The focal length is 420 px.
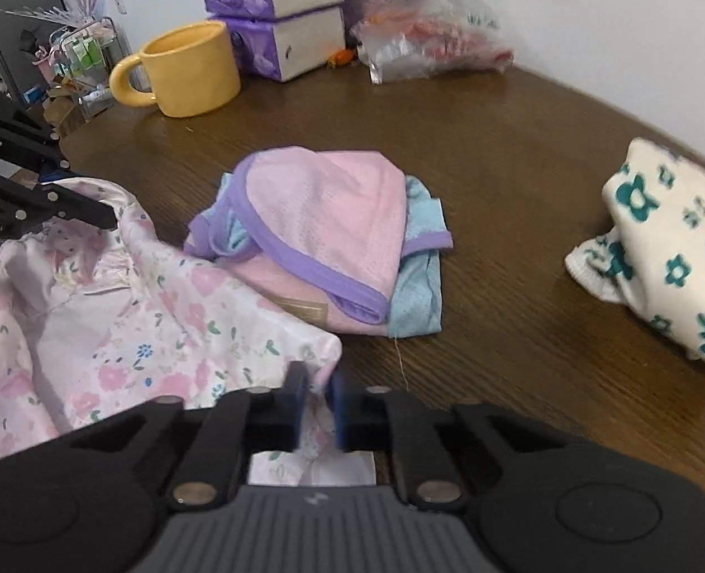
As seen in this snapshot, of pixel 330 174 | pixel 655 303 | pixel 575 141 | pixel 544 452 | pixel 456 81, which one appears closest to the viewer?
pixel 544 452

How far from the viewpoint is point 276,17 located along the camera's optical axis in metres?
0.338

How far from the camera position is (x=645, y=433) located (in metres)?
0.170

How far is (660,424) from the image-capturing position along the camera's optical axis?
0.560 feet

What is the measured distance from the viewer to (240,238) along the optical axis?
0.753 ft

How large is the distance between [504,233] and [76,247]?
288mm

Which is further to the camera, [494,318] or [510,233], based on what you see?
[510,233]

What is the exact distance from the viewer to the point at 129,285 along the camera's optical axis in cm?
23.5

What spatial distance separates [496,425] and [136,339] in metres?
0.204

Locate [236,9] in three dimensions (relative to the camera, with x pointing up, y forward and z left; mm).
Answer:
(290, 353, 116)

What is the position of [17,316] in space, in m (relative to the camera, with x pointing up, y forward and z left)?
(-0.023, 0.218, 0.229)

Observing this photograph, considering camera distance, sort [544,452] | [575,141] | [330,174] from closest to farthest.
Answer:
[544,452]
[330,174]
[575,141]

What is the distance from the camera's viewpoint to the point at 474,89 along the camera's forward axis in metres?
0.377

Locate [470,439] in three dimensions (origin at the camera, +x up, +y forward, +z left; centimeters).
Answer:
(-3.1, 7.9, -2.4)

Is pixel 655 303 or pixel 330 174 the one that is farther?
pixel 330 174

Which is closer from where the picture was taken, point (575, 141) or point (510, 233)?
point (510, 233)

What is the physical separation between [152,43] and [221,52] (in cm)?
9.0

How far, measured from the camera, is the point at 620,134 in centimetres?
32.6

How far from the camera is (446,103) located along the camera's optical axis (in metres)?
0.360

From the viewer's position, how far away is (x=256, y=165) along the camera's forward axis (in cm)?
26.6

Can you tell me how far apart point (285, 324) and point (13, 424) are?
19.1 cm

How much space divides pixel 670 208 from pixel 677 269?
3.3cm

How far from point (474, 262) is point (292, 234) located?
10.9 centimetres
